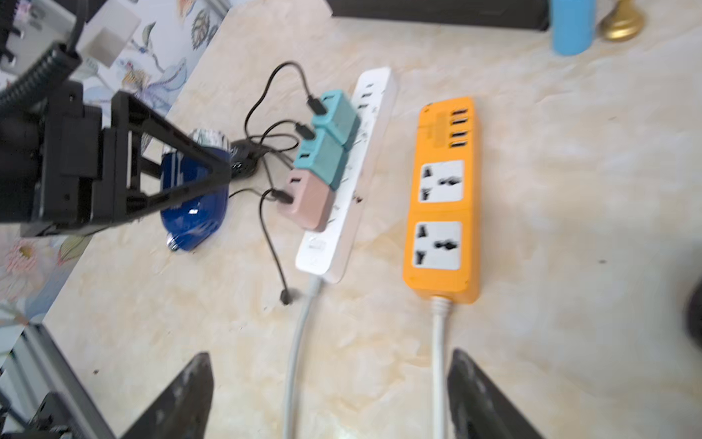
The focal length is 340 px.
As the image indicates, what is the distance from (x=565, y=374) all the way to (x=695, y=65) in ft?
0.744

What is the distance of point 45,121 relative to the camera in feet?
0.456

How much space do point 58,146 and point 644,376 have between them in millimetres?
320

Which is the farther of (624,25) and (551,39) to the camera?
(551,39)

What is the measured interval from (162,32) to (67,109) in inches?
28.05

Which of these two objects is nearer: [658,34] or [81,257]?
[658,34]

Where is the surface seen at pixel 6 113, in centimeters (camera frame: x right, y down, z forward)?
(-14.8, -4.2, 13.0)

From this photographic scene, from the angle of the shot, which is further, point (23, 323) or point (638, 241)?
point (23, 323)

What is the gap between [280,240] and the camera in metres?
0.377

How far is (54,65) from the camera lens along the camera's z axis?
118mm

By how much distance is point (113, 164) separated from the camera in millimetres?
153

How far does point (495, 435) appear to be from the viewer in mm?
85

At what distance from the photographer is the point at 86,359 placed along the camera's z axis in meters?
0.461

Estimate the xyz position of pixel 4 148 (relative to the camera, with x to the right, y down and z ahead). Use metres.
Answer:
(-0.151, -0.029, 0.134)

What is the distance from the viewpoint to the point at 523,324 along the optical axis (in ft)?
0.789

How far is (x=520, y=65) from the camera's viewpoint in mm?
317

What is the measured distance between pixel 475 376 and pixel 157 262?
491mm

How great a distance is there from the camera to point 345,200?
0.321m

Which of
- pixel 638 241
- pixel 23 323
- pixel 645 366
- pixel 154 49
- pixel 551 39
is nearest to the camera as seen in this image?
pixel 645 366

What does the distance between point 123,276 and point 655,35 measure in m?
0.672

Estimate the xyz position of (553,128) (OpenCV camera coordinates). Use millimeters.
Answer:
(165, -71, 281)

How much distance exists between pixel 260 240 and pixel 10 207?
0.840 feet

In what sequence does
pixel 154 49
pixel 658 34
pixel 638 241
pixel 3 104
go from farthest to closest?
pixel 154 49 → pixel 658 34 → pixel 638 241 → pixel 3 104
